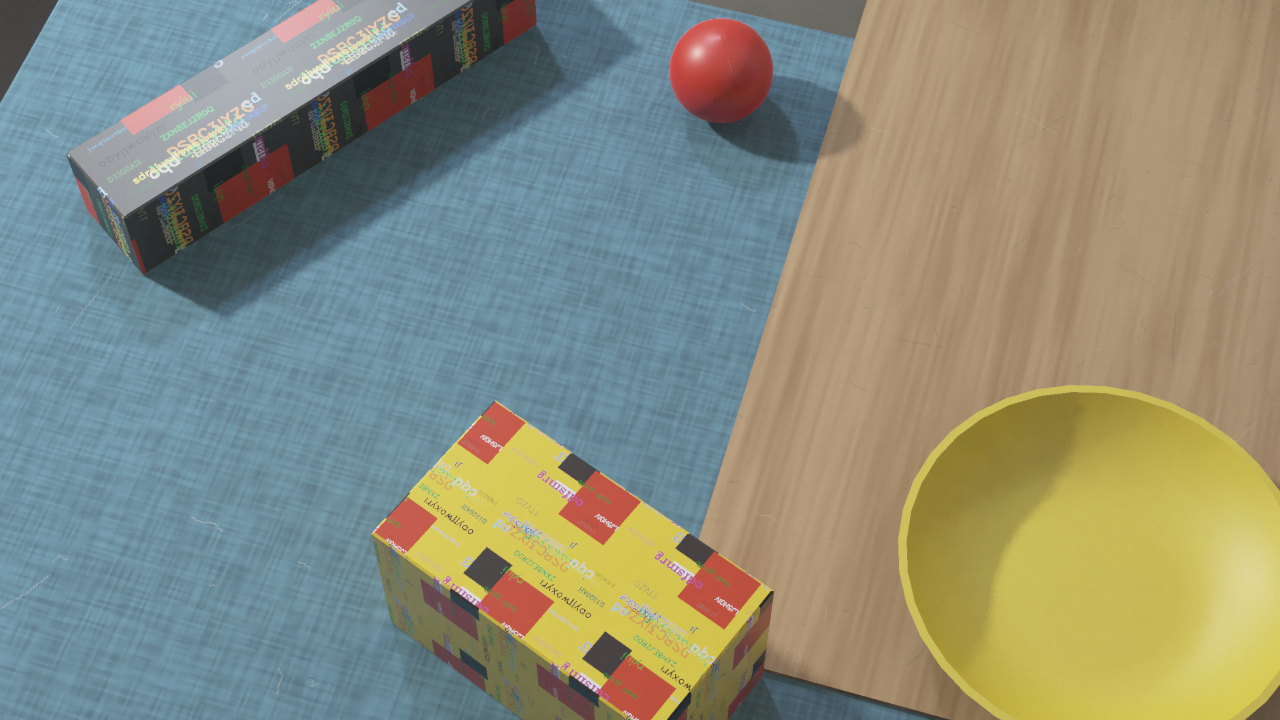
### What's the range from the camera to the bowl near (1096, 561)? A rough figure will do.
About 80 cm.

### Estimate the real-world distance between the ball near (721, 70) and the box near (567, 586). A rough figure will do.
About 26 cm.

### Tell me how far into the scene point (774, 179) sits, measured from the camera. A rough figure will do.
About 90 cm.

